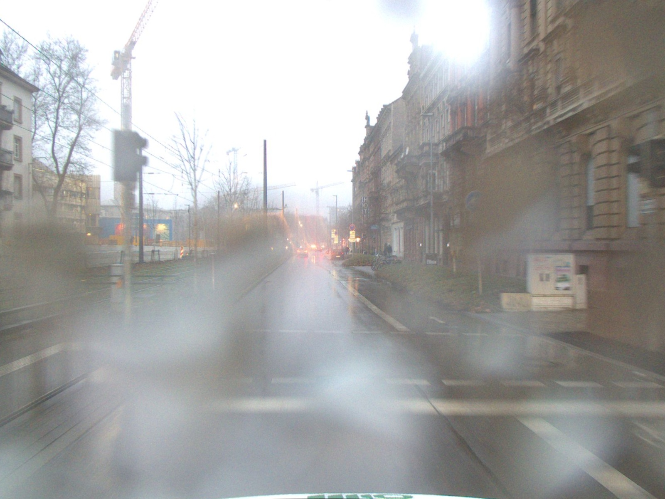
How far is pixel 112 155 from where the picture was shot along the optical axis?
9.90 metres

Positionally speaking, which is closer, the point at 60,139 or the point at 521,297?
the point at 521,297

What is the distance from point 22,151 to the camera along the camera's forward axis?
58223mm

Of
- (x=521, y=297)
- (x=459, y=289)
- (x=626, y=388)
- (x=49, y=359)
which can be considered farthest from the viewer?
(x=459, y=289)

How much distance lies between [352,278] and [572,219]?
3936cm

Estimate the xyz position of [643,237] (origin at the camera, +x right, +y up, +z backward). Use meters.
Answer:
(9.94, 0.36, -21.57)

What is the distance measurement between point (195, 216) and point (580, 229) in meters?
15.4

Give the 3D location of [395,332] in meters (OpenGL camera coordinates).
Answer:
(1.19, -1.49, -12.79)

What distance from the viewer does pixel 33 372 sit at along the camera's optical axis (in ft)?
19.1

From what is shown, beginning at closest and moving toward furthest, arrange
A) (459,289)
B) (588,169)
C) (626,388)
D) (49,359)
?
(49,359) → (626,388) → (459,289) → (588,169)

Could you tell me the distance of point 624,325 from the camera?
45.5 ft

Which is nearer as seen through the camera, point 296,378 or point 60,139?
point 296,378

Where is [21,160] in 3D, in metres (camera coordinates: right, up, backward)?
(-27.08, 7.38, -58.21)

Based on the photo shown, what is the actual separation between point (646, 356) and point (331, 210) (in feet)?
182

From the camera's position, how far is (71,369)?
6904mm

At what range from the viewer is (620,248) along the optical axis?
901 inches

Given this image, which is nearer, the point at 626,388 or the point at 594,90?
the point at 626,388

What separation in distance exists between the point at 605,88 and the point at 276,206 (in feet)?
115

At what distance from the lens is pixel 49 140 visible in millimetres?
65182

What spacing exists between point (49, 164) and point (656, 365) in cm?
6734

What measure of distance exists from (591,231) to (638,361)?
17400mm

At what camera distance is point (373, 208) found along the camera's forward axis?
64.9 meters

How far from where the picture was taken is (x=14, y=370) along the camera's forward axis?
5418mm
